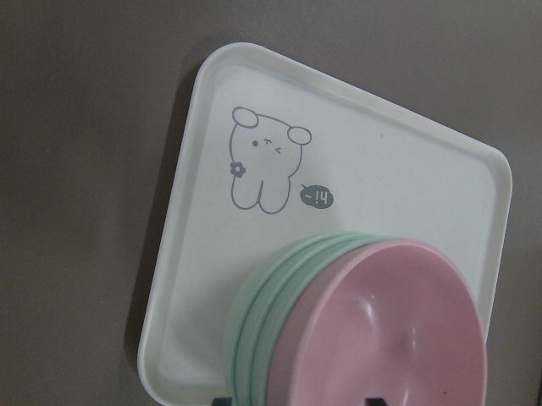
Query: Is it more than 10 centimeters from the camera to point <400, 368>? Answer in JSON.
Result: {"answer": true}
Query: Judging from the image, how far is point <91, 190> from point <212, 145>? Give it in cm. Answer in JSON.
Result: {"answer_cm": 7.3}
Query: How far into the scene is point <212, 145>, counting from the camera? Give it in cm. Answer in JSON.
Result: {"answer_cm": 24.1}
Query: What's the range from the camera to point <295, 238>? Give it in cm. Answer in JSON.
Result: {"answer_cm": 27.2}
Query: Can you estimate how far point <400, 368> is from point <76, 105>? Give it in cm. Answer in JSON.
Result: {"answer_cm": 24.0}
Query: nearer the camera? point <44, 123> or point <517, 137>
Answer in JSON.
Result: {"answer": "point <44, 123>"}
